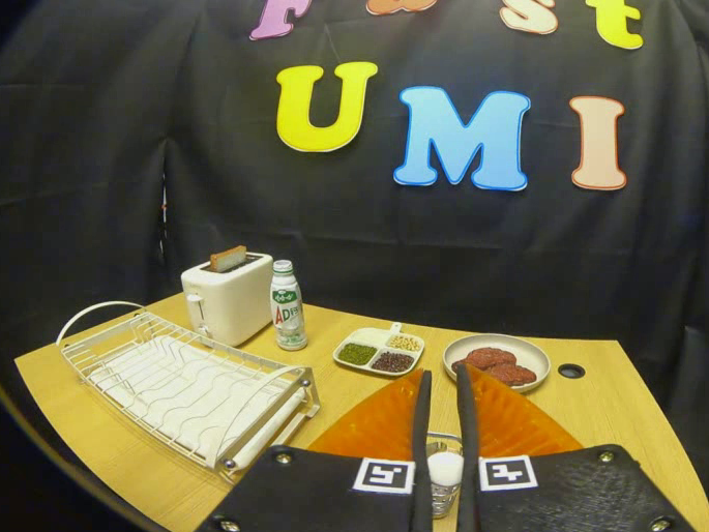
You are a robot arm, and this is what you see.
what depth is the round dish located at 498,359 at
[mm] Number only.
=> 569
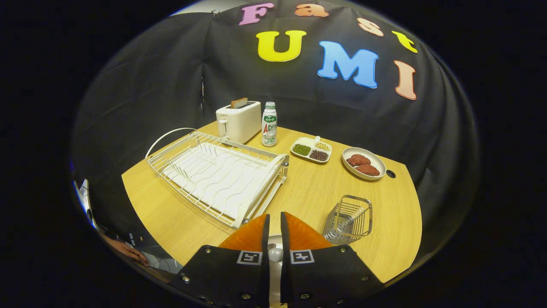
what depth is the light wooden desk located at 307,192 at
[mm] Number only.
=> 375
